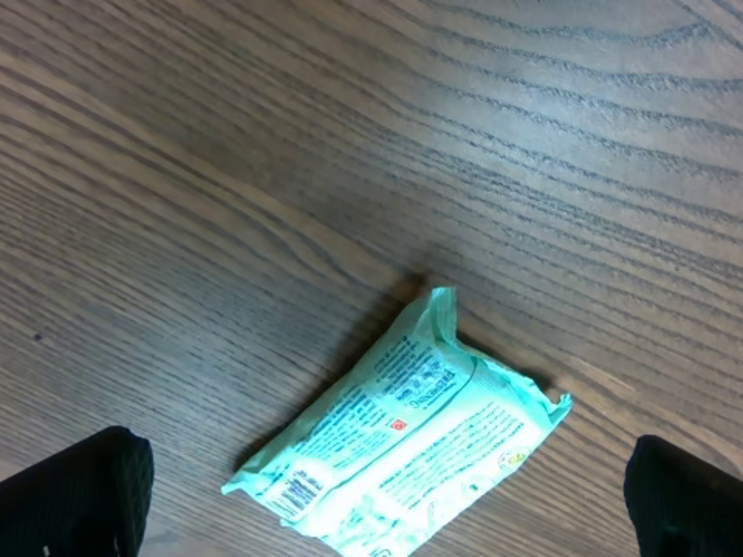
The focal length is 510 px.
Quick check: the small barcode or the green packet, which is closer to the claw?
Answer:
The green packet.
